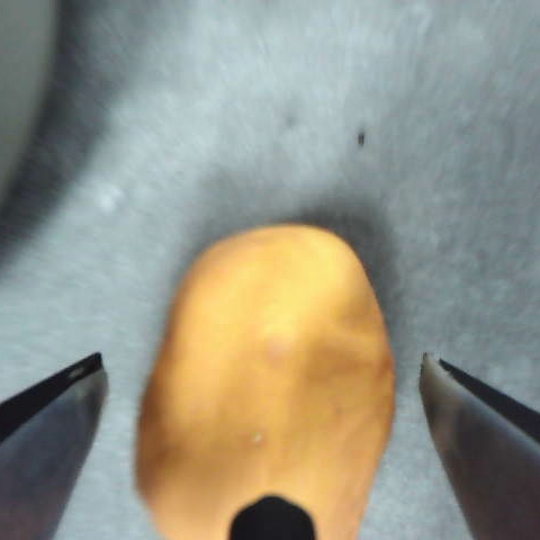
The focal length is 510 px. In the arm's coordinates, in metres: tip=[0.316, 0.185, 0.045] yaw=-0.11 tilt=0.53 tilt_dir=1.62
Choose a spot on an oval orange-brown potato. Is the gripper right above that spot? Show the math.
Oval orange-brown potato: at (269, 396)
Going straight down, the gripper lands at: (263, 366)
Gap right in the image ≈ 0.004 m
Gap up in the image ≈ -0.005 m
Image right, in the arm's axes = (cos(yaw), sin(yaw)) = (cos(-0.11), sin(-0.11)) = (0.994, -0.110)
Image up, in the arm's axes = (-sin(yaw), cos(yaw)) = (0.110, 0.994)
Move = gap right × image right + gap up × image up = 0.004 × (0.994, -0.110) + (-0.005) × (0.110, 0.994) = (0.003, -0.005) m
Goal = tip + move = (0.316, 0.185) + (0.003, -0.005) = (0.319, 0.180) m
Distance to move = √(0.003² + (-0.005)²) = 0.006 m
Lined up (within 0.02 m)? 0.006 < 0.02, so yes
